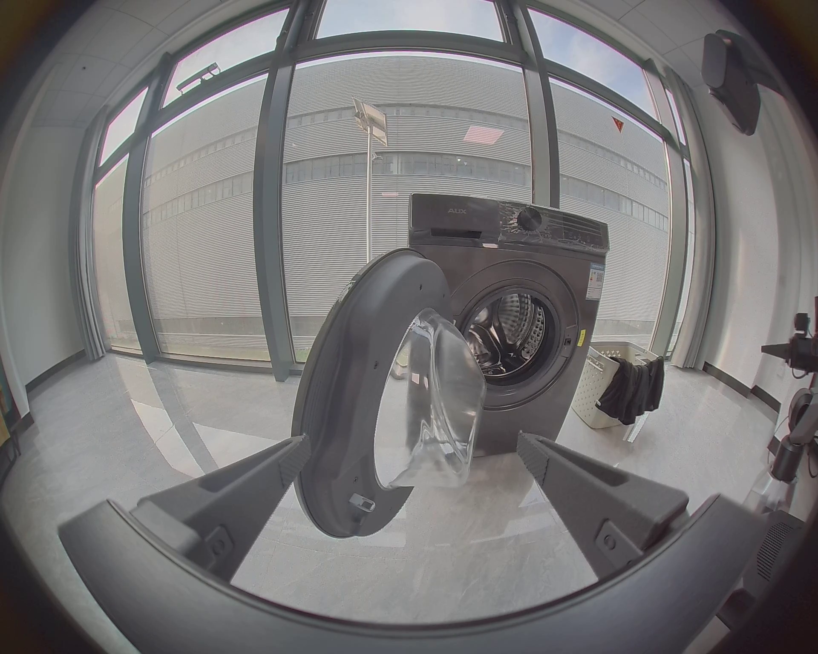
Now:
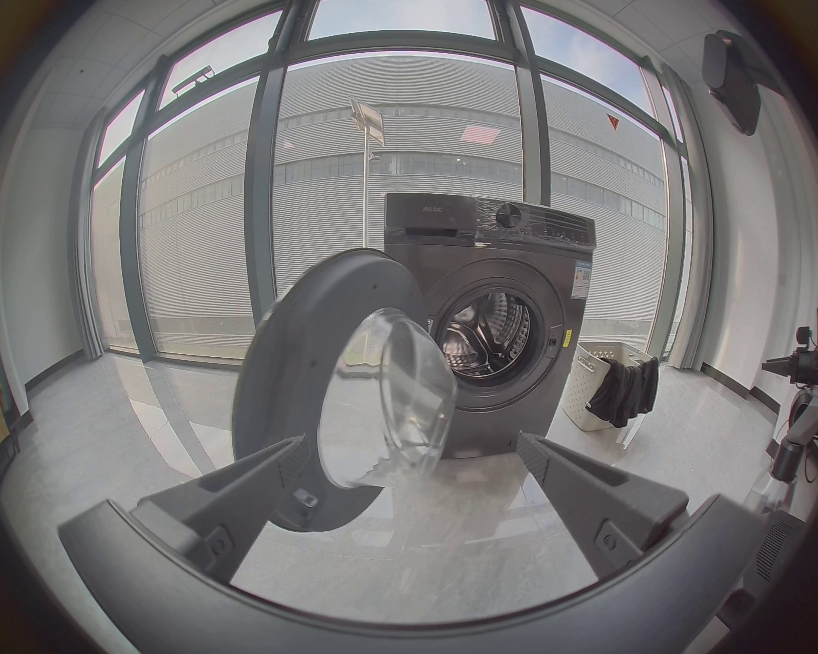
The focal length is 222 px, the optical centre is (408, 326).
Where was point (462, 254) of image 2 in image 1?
[484, 256]
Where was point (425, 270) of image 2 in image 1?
[449, 271]
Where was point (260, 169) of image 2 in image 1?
[270, 168]
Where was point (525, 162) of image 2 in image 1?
[534, 164]
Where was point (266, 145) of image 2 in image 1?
[275, 143]
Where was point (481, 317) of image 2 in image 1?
[495, 318]
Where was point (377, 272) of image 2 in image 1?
[423, 272]
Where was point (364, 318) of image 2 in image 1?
[413, 319]
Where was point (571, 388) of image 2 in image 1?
[580, 386]
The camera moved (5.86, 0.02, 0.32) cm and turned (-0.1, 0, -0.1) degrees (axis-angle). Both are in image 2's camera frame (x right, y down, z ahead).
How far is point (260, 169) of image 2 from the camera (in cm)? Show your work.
In image 1: (270, 168)
Lens distortion: too large to triangulate
Depth ≈ 87.1 cm
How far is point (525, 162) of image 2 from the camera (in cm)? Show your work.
In image 1: (534, 164)
Lens distortion: too large to triangulate
Depth ≈ 94.4 cm
